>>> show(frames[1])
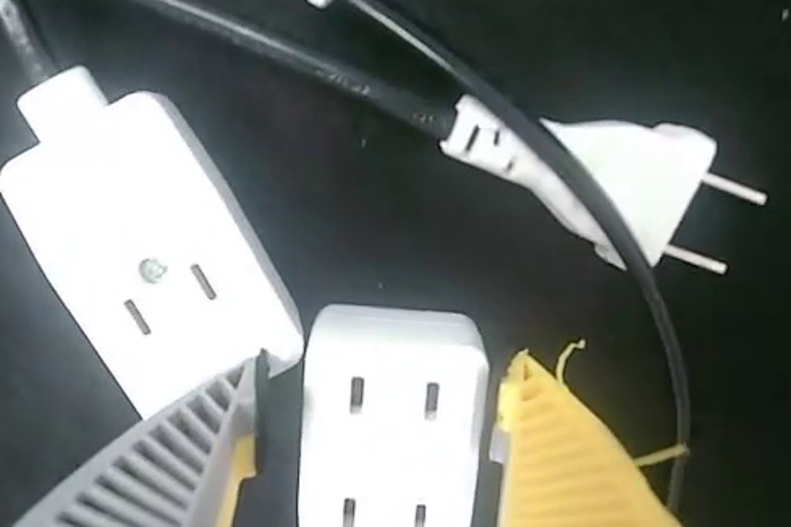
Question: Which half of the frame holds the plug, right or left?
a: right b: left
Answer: b

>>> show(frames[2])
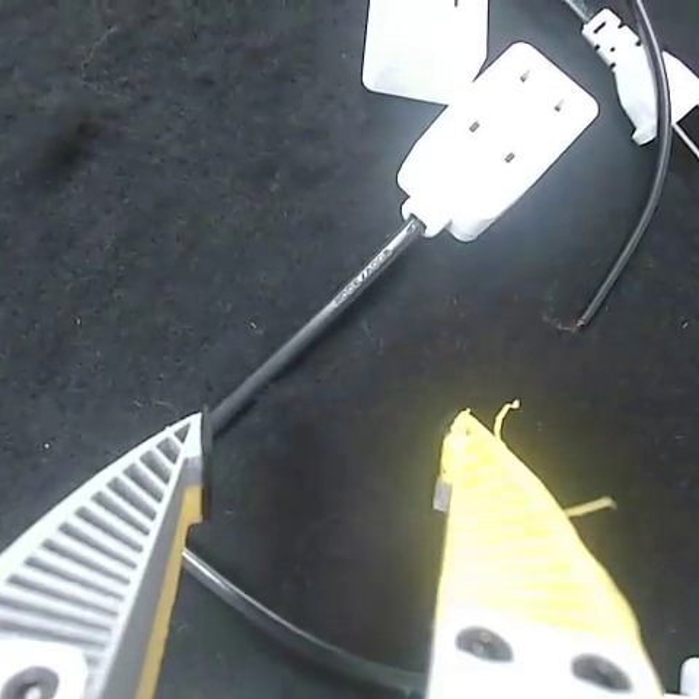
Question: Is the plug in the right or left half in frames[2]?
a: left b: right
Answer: b

